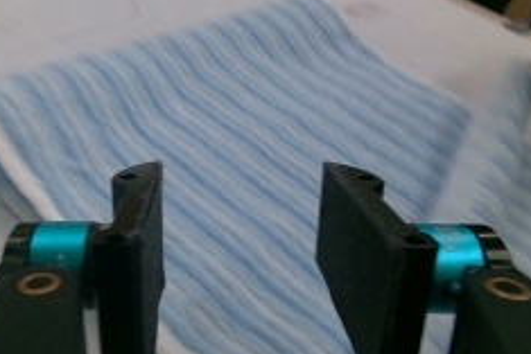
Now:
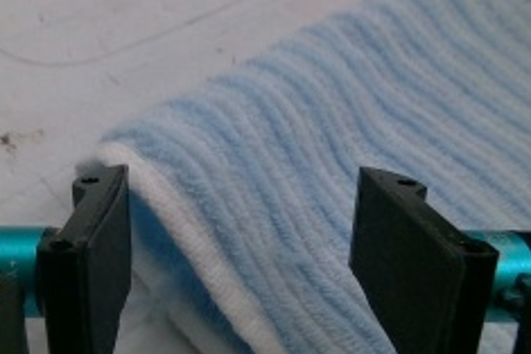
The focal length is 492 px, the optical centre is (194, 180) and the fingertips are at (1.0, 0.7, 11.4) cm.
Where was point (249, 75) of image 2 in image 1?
[73, 64]
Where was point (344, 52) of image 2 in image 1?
[158, 59]
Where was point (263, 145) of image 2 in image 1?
[66, 102]
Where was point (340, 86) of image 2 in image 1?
[142, 78]
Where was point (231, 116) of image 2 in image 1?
[46, 84]
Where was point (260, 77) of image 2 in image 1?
[80, 66]
